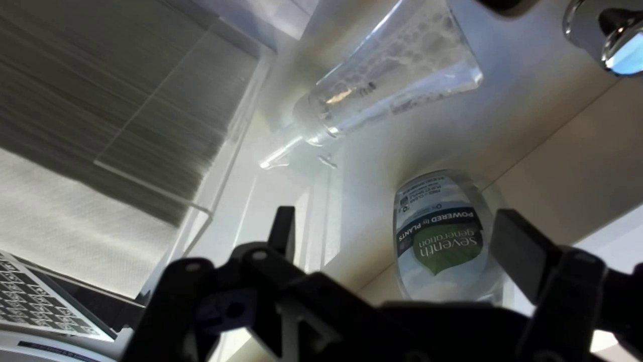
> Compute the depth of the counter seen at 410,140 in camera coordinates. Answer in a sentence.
Along the camera's viewing axis, the counter seen at 410,140 is 13.1 inches out.
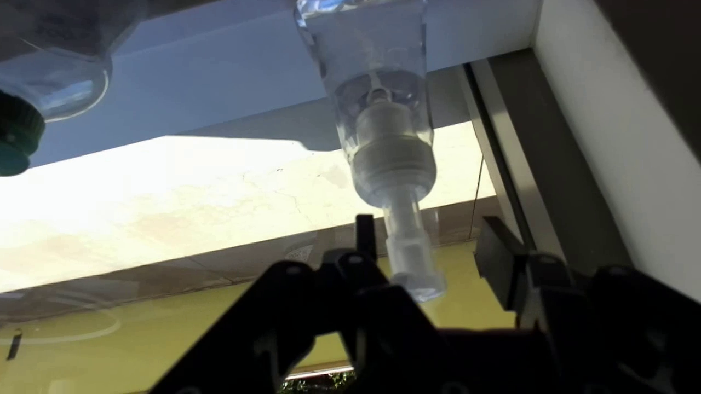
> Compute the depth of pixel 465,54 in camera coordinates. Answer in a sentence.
Along the camera's viewing axis, pixel 465,54 is 11.8 inches out.
